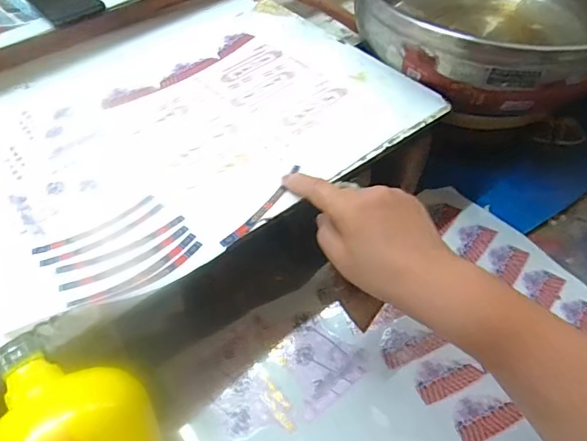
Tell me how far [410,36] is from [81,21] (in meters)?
0.423

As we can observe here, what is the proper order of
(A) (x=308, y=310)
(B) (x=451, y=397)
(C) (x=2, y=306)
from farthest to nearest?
(A) (x=308, y=310) > (B) (x=451, y=397) > (C) (x=2, y=306)

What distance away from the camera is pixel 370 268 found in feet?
1.175

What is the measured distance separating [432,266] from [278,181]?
15.4 cm

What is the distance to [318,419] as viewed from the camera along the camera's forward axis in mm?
425

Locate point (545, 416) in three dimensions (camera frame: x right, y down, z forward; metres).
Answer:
(0.174, 0.136, 0.344)

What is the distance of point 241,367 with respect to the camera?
45.5cm

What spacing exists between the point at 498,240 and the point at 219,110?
0.343m

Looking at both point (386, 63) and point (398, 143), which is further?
point (386, 63)

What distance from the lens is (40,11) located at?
0.628 m

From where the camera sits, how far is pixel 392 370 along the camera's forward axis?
45.6 centimetres

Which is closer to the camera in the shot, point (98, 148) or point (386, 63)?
point (98, 148)

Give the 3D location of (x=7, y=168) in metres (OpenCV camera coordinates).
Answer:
(-0.285, -0.052, 0.449)

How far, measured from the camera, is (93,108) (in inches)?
20.04

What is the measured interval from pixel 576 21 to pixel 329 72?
35.0cm

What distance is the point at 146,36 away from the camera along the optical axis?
58.3cm

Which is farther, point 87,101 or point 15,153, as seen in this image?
point 87,101

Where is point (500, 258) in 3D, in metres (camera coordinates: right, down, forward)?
(0.228, 0.041, 0.542)

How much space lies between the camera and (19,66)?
0.555m

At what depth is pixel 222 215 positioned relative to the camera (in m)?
0.398

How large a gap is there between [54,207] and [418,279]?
0.321 meters

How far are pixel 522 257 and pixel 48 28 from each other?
645 millimetres

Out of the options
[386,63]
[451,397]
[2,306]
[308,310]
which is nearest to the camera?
[2,306]
